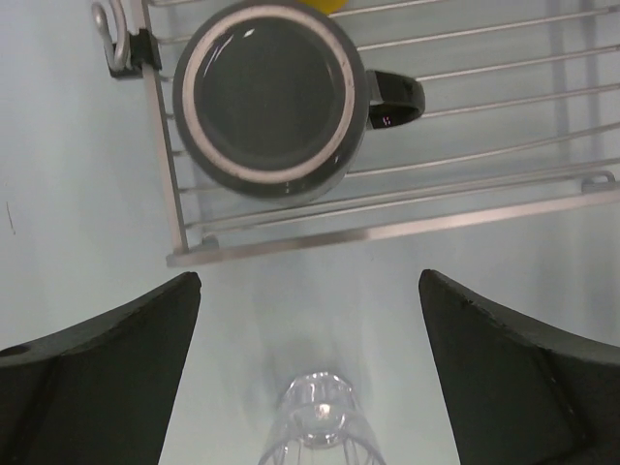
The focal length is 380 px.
Question: Relative to the camera, is point (221,325) farther off than point (368,99)?
Answer: yes

Question: camera to point (315,49) distance pls
Use mm.
Answer: 154 mm

Question: 400 mm: is point (35,119) farther than that from the camera?
Answer: no

Question: I'd like the distance from the camera to point (594,337). Use mm.
Answer: 300 mm

Question: Depth to point (512,388), please. Use mm.
Answer: 77 mm

